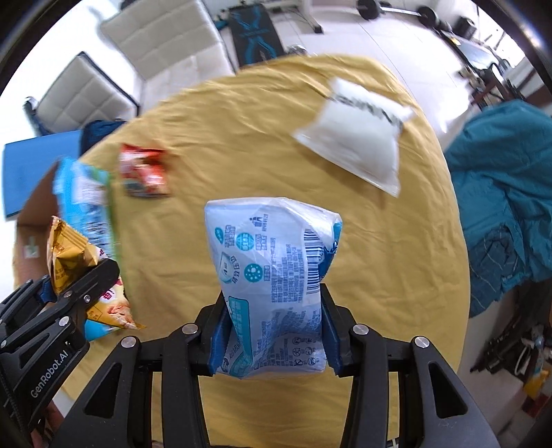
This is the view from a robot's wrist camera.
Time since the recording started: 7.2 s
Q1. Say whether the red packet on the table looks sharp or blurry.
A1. Blurry

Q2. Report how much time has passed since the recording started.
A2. 7.2 s

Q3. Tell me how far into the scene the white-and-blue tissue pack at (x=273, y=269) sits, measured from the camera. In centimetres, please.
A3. 8.3

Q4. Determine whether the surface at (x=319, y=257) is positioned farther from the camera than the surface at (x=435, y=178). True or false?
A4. false

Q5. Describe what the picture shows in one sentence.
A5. A black gripper holds a white-and-blue printed packet above a table with a yellowish-tan cover, with other packets on the table, another gripper holding a gold-coloured packet at the left, and chairs in the background.

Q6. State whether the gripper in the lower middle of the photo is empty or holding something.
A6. Holding something

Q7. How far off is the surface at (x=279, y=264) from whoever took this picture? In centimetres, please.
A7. 8.3

